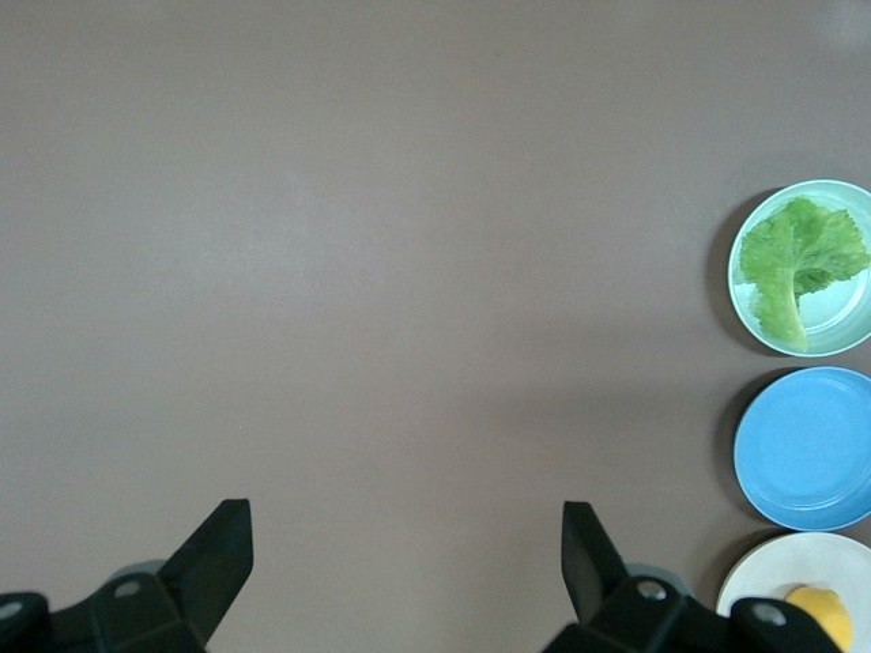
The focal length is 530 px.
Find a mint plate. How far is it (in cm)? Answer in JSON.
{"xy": [840, 320], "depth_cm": 61.4}
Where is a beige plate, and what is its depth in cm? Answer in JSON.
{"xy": [769, 573], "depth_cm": 64.1}
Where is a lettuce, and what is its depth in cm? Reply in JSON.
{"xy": [798, 265], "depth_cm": 59.8}
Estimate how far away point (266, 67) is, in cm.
60.0
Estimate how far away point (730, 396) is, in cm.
63.3
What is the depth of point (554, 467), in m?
0.643
